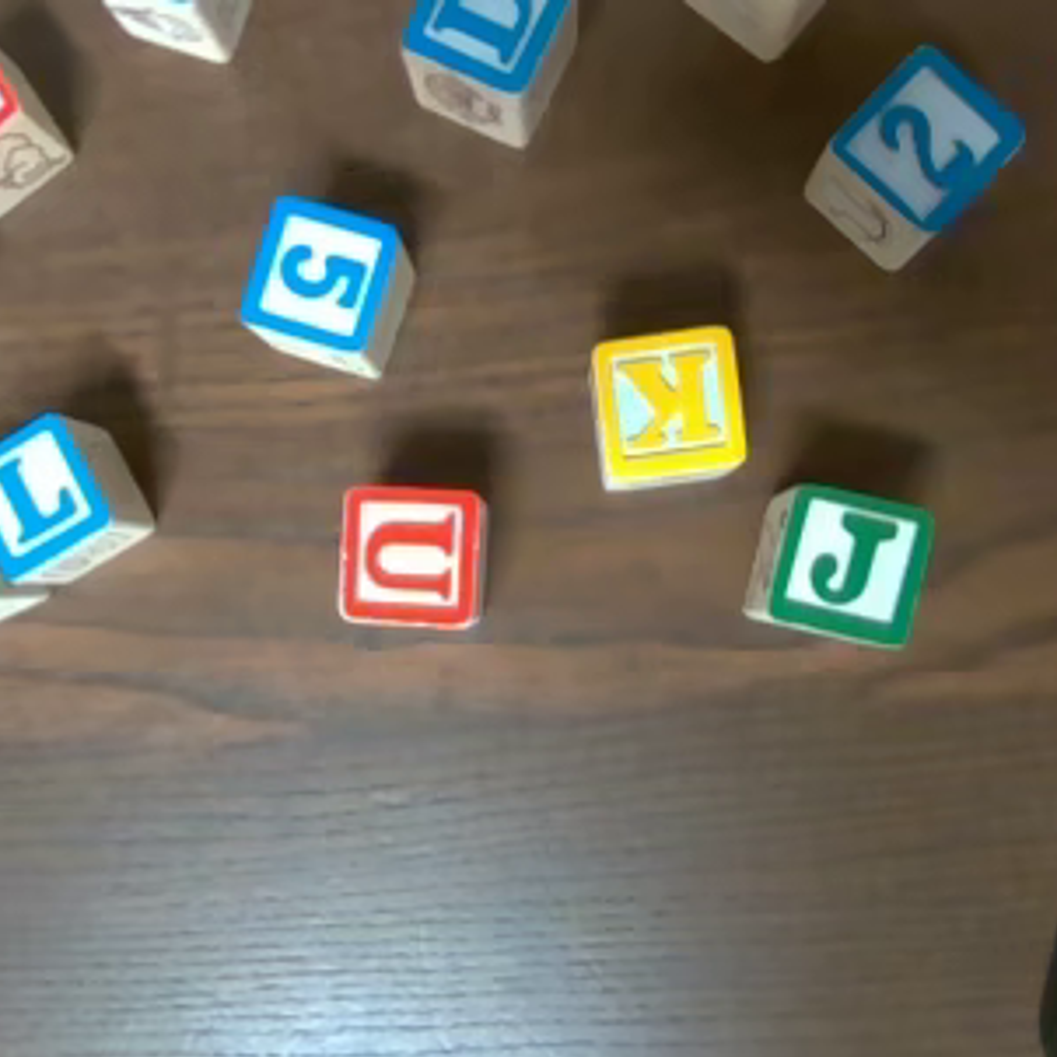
Operator: Does the yellow cube located at <666, 379> sit sideways between the red-faced block located at <411, 582> and the image's left edge?
Robot: no
Operator: If this photo were printed on thin paper and held up to a light, would the red-faced block located at <411, 582> look to the left or right of the yellow cube located at <666, 379> when seen from the front?
Robot: left
Operator: Which side of the photo, top or bottom, should a crop start from so that the red-faced block located at <411, 582> disappears before the yellow cube located at <666, 379>?
Robot: bottom
